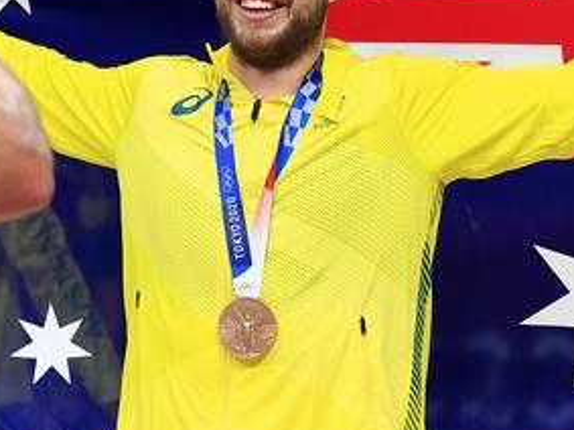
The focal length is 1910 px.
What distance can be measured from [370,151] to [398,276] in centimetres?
22

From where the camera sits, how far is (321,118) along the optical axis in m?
3.32

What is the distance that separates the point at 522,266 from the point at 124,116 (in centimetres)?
110

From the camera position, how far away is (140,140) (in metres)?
3.40

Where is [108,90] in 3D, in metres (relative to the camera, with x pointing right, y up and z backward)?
(-0.33, 0.23, -3.55)

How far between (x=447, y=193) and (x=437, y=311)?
0.26 metres

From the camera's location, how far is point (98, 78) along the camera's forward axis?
11.7ft

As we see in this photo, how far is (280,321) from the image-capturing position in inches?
126

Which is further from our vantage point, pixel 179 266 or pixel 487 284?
pixel 487 284

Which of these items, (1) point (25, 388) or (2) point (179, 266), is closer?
(2) point (179, 266)

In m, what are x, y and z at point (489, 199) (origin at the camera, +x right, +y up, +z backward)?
(0.45, 0.03, -4.20)

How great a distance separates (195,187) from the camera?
3290 mm

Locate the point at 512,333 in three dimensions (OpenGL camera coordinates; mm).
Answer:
(493, -260, -4205)

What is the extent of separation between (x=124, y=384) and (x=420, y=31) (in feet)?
3.93

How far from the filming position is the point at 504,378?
420 cm

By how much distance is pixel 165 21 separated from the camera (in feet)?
13.6

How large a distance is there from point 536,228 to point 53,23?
3.75 feet

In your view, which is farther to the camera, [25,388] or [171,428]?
[25,388]

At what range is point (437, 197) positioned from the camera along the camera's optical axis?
346 centimetres

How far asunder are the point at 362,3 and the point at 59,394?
1.07m

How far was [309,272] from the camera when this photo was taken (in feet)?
10.6
